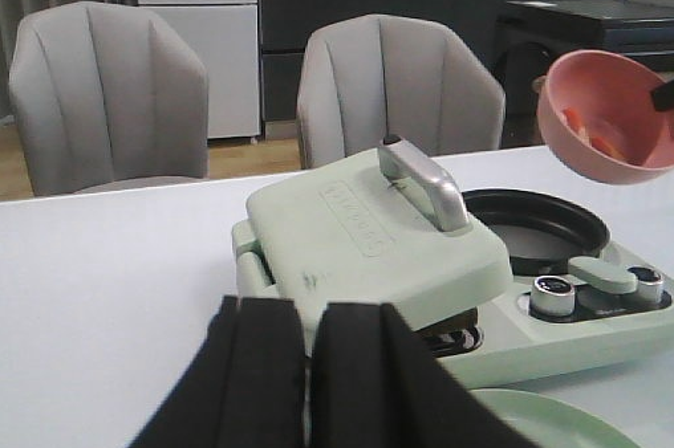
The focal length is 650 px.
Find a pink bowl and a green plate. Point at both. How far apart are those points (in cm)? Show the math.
Pink bowl: pixel (600, 85), depth ≈ 59.6 cm
Green plate: pixel (583, 440), depth ≈ 46.7 cm
Difference across the image ≈ 28.3 cm
Depth difference = 59.6 − 46.7 = 12.9 cm
Total distance = √(difference across the image² + depth difference²) = √(28.3² + 12.9²) = 31.1 cm
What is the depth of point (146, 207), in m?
0.871
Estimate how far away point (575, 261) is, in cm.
54.0
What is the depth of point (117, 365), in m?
0.561
